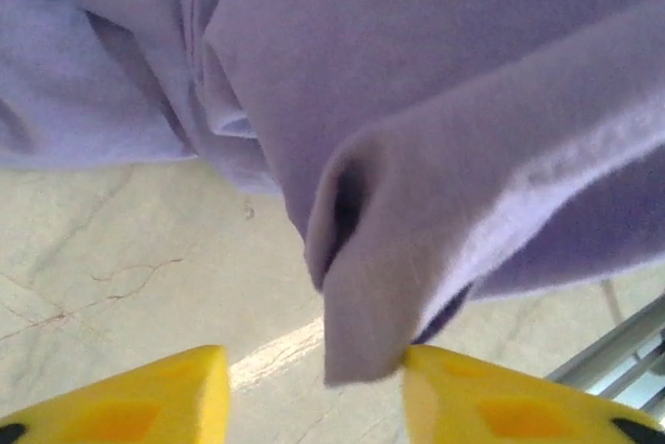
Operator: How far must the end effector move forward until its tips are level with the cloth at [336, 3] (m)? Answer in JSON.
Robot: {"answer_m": 0.061}
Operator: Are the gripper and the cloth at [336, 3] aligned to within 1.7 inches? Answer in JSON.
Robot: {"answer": false}
